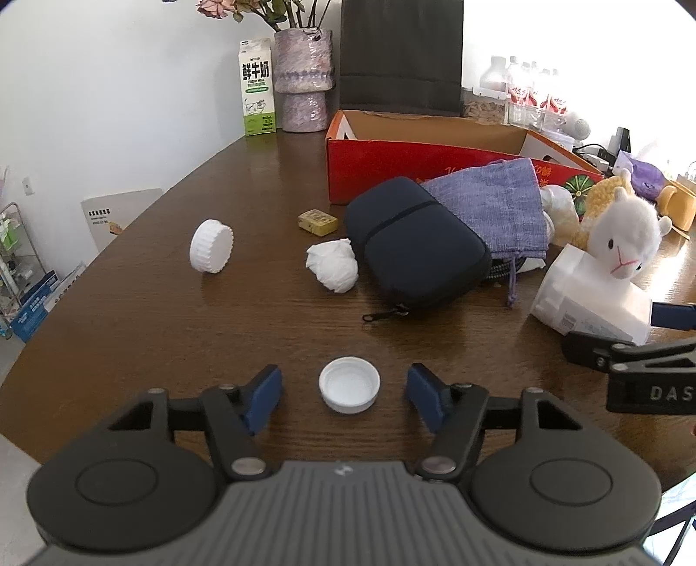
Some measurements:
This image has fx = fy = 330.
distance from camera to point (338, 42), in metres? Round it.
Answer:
~0.57 m
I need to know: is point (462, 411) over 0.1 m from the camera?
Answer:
No
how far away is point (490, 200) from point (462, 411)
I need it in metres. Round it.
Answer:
~0.19 m
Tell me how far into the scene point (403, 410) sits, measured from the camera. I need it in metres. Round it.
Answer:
~0.16 m
